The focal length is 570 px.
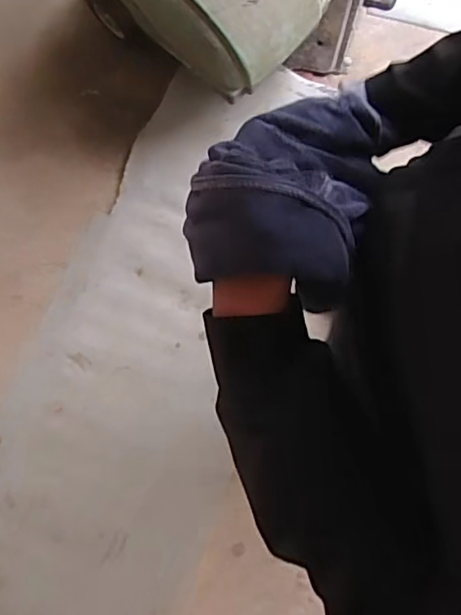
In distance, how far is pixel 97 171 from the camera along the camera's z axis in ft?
5.147

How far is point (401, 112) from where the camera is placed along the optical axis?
0.522 meters

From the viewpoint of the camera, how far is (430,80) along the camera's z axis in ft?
1.676

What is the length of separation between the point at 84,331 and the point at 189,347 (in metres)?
0.284

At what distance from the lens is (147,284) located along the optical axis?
1.559 meters

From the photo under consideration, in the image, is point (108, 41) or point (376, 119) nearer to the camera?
point (376, 119)

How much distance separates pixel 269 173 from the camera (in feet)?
1.219

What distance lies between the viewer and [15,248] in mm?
1584

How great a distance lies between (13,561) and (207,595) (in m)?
0.476

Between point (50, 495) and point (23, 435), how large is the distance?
15.7cm

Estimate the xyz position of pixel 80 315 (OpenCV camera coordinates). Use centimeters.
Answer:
(-40.4, 0.7, 156.1)

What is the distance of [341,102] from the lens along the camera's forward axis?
19.48 inches

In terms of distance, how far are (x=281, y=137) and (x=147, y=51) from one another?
1.170 meters

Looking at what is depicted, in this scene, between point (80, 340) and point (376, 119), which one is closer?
point (376, 119)

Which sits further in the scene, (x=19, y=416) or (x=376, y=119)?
(x=19, y=416)

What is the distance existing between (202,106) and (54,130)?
0.454 meters

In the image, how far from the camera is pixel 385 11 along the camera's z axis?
4.900 feet

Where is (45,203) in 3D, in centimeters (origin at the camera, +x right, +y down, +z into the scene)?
(-52.7, -29.8, 157.5)

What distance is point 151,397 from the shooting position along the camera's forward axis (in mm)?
1543

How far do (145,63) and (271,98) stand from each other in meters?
0.366

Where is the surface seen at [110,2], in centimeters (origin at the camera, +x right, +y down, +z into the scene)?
(-32.2, -81.3, 137.1)
